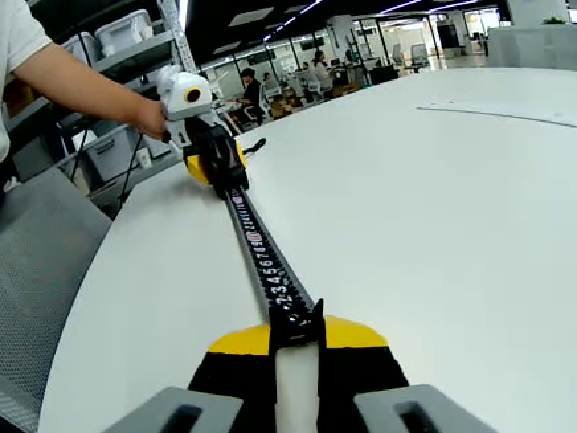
> I'm wondering how far the spot at 183,342 is from the case at pixel 219,158.
22.6 cm.
> Estimate depth: the blade at pixel 265,254.
17.9 cm.
> What is the depth separation between the spot at 309,205 and the case at pixel 219,158, the farther of the two?
6.8 cm.
> Please report the distance between the lens and the spot at 185,264.
23.2 cm.
> Depth to the spot at 183,342, please.
15.1 cm.
> Depth ordering question: the spot at 245,338 in front of the spot at 271,7 relative to the camera?
Yes.
> Checking: how far is the spot at 217,211 from the blade at pixel 265,254?
15.5 cm.
> Quick sanity check: the spot at 217,211 more than 68 cm out from the camera?
No.
